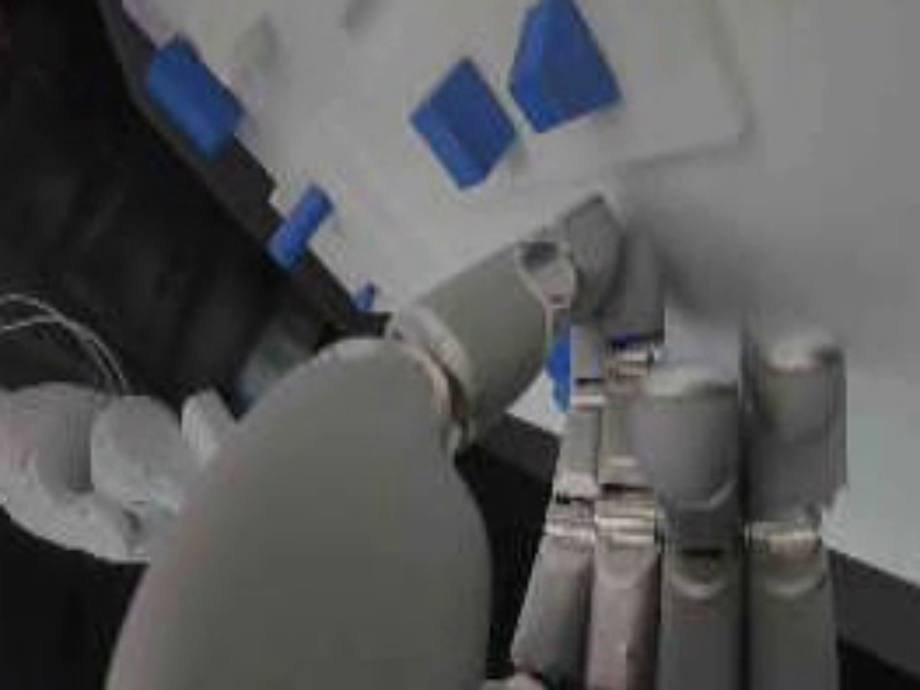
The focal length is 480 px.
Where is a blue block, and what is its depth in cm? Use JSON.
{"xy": [557, 71], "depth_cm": 7.5}
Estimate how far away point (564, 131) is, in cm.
10.2
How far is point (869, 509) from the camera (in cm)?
13.6
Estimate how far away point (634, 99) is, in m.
0.084
